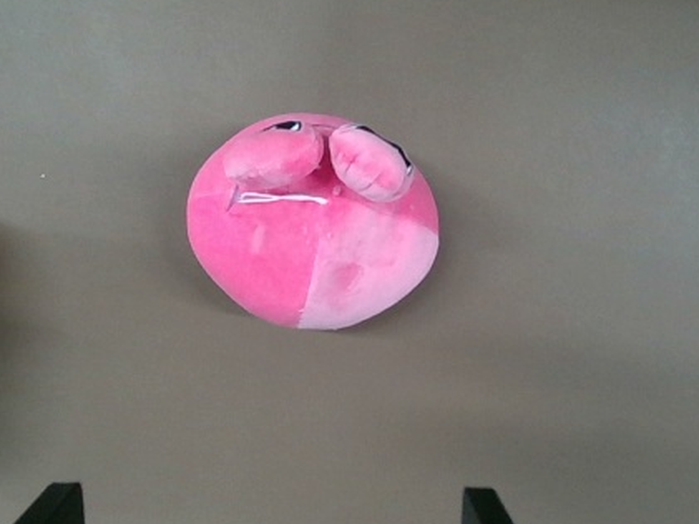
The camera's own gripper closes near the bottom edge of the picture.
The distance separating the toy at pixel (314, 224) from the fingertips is 10.5 in.
